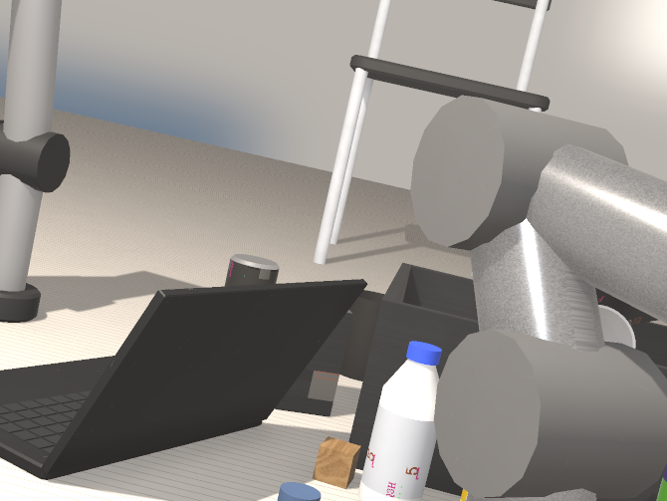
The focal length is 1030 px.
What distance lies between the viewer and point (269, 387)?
1.025 metres

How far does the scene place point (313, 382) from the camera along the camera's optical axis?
1.151 metres

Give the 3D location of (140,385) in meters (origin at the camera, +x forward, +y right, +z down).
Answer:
(0.827, -0.155, 0.109)

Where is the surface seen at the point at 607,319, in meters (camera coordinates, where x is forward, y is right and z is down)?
(1.147, 0.304, 0.076)

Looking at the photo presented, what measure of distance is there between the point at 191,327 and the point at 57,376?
294 millimetres

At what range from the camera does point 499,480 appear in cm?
62.8

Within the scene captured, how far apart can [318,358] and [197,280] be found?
668 mm

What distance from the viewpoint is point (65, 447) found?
2.656ft

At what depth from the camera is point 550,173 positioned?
676 millimetres

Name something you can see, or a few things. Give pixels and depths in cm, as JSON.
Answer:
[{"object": "cube", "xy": [336, 462], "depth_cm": 95.4}, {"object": "bottle", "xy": [403, 435], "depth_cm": 91.0}, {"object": "laptop", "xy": [152, 380], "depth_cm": 83.6}]

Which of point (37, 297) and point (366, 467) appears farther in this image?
point (37, 297)

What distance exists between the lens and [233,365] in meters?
0.926

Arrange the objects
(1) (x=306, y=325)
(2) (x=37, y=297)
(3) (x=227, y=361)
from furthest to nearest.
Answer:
1. (2) (x=37, y=297)
2. (1) (x=306, y=325)
3. (3) (x=227, y=361)

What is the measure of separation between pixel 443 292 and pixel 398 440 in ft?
1.277

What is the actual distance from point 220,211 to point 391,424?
1928 mm

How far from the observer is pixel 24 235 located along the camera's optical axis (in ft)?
4.119

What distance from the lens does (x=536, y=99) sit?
2186 mm

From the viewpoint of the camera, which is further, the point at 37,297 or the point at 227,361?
the point at 37,297
